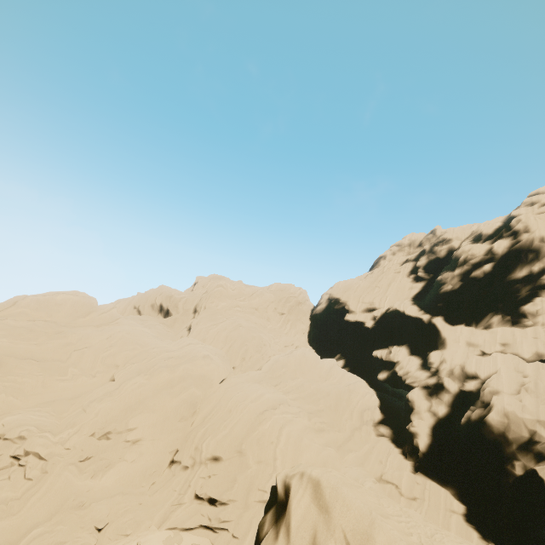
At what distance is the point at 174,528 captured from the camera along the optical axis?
63.1 feet

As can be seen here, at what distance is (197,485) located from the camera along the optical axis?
20750 mm

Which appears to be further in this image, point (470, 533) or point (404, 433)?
point (404, 433)

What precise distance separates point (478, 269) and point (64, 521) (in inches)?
1621

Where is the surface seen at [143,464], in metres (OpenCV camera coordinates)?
(-9.96, 14.83, 21.05)

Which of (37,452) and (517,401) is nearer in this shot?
(37,452)

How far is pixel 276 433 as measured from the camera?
2280 centimetres

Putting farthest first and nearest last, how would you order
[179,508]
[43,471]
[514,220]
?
[514,220]
[179,508]
[43,471]

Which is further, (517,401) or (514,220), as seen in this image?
(514,220)

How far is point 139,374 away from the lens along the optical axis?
23922 mm

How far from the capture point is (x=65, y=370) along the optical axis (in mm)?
24016

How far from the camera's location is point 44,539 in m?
15.7

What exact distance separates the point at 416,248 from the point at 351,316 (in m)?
19.7

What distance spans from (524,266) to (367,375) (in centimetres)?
2166

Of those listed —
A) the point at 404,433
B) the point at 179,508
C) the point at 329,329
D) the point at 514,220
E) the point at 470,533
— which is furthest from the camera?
the point at 329,329

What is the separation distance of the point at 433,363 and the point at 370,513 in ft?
90.5

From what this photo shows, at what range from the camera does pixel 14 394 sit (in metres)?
20.5

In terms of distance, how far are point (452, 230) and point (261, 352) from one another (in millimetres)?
34636

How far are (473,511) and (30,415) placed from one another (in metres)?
35.2

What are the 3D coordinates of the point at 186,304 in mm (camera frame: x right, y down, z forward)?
(-14722, 5493, 46875)

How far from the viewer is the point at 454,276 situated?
32.5 m

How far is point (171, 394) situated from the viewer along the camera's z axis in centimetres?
2344

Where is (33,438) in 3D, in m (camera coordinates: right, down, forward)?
(-16.00, 11.15, 18.25)
